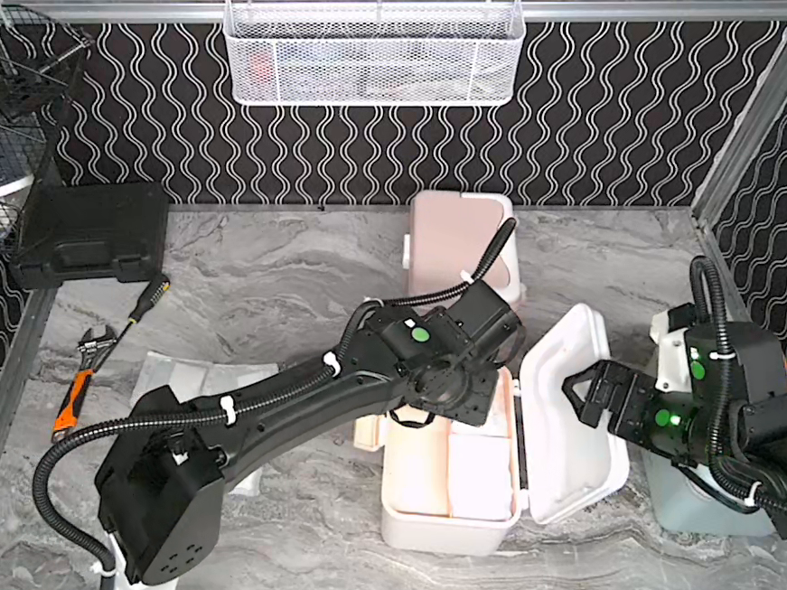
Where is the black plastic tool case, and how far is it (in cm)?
(81, 235), 112.5 cm
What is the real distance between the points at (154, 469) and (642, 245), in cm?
96.6
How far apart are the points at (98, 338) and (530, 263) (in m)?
0.722
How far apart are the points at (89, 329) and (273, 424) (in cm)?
66.4
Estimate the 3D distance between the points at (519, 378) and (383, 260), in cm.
37.4
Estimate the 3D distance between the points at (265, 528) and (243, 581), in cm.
6.9
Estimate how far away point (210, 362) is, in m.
1.017
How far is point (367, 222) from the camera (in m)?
1.220
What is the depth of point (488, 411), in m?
0.729
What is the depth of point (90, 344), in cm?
103.4
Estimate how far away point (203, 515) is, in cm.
47.1
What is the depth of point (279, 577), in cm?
83.8
